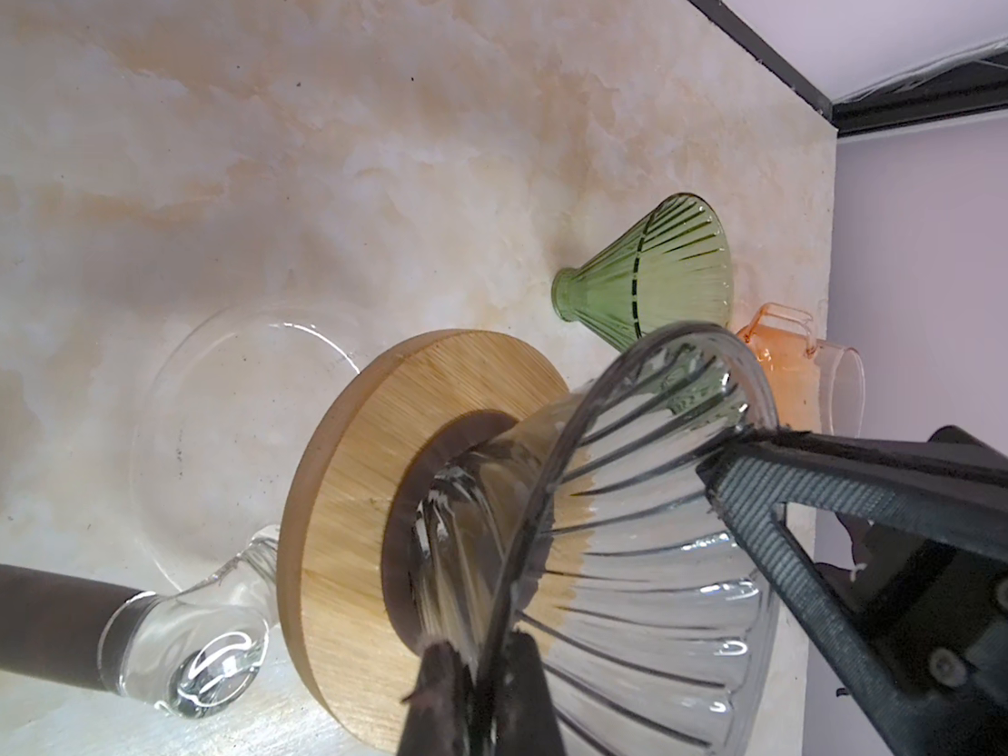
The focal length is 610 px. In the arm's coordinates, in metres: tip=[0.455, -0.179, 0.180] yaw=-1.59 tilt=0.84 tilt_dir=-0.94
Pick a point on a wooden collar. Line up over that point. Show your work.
Wooden collar: at (344, 532)
Going straight down, the gripper lands at: (311, 586)
Error right in the image ~ 0.008 m
Error up in the image ~ 0.009 m
Image right, in the arm's axes = (cos(yaw), sin(yaw)) = (cos(-1.59), sin(-1.59)) = (-0.019, -1.000)
Image up, in the arm's axes = (-sin(yaw), cos(yaw)) = (1.000, -0.019)
Move = error right * image right + error up * image up = 0.008 * (-0.019, -1.000) + 0.009 * (1.000, -0.019) = (0.009, -0.008) m
Goal = tip + move = (0.455, -0.179) + (0.009, -0.008) = (0.464, -0.187) m
Distance to move = sqrt(0.009**2 + (-0.008)**2) = 0.012 m
Lined up before moving (within 0.02 m)? 0.012 < 0.02, so yes
